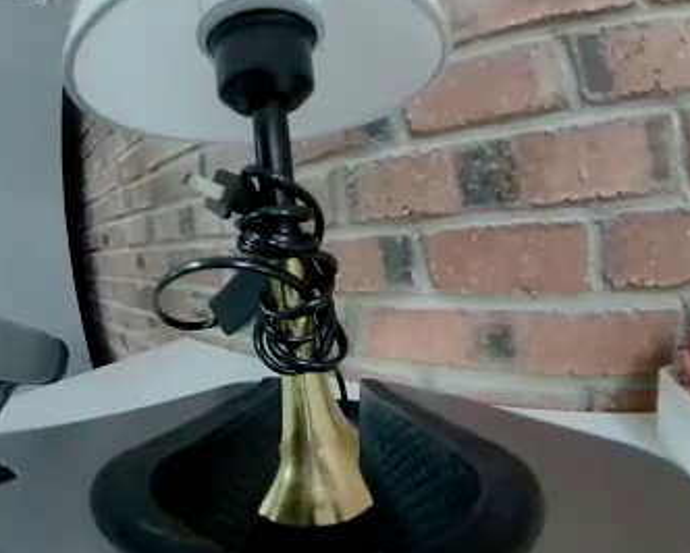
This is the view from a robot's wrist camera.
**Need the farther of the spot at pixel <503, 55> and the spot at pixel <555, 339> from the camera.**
The spot at pixel <555, 339>

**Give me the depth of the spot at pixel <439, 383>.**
~0.250 meters

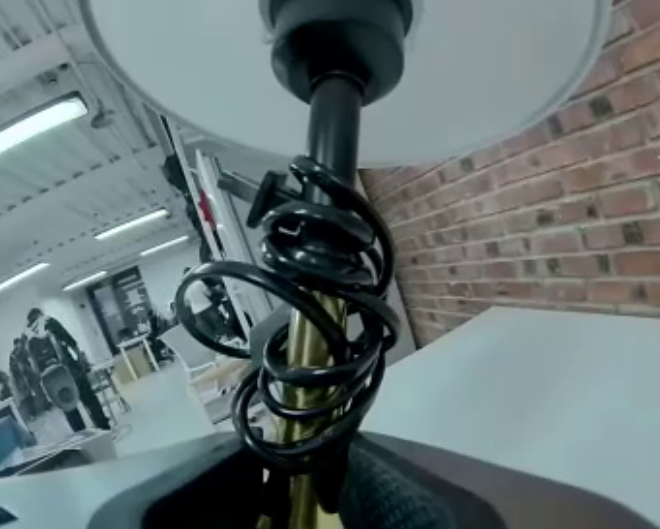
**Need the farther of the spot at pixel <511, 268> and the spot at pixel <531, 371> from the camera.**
The spot at pixel <511, 268>

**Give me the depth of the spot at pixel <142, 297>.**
~3.523 meters

